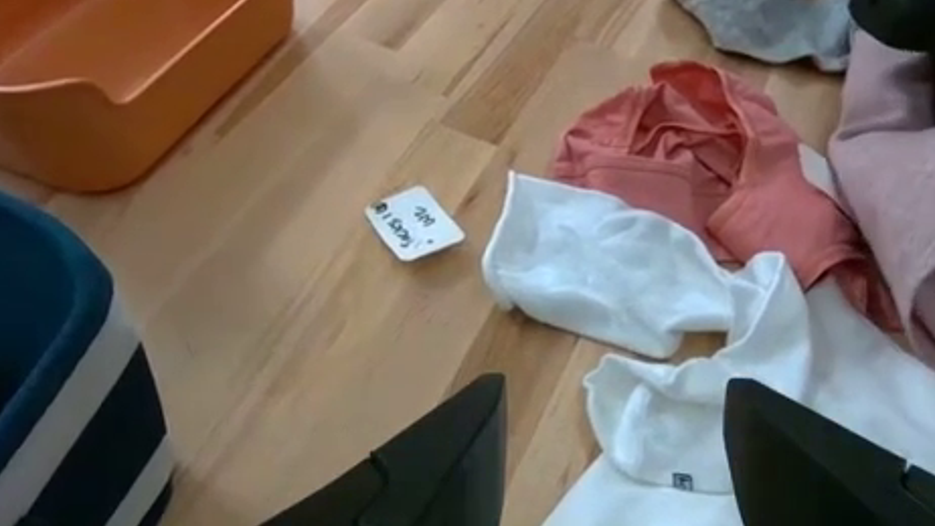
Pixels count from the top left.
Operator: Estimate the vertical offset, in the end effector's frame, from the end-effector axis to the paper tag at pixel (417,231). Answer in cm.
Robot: For the arm to point straight at the paper tag at pixel (417,231), its up/down shift in the gripper frame is 2.8 centimetres down.
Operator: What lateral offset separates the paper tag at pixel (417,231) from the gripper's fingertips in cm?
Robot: Compared with the fingertips, the paper tag at pixel (417,231) sits off to the side by 8.3 centimetres left.
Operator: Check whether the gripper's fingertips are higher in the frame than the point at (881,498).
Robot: Yes.
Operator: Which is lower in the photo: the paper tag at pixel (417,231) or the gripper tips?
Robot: The gripper tips are lower in the photo.
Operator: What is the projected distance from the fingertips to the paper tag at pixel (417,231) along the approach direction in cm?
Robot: The approach depth from the fingertips to the paper tag at pixel (417,231) is about 23.7 centimetres.
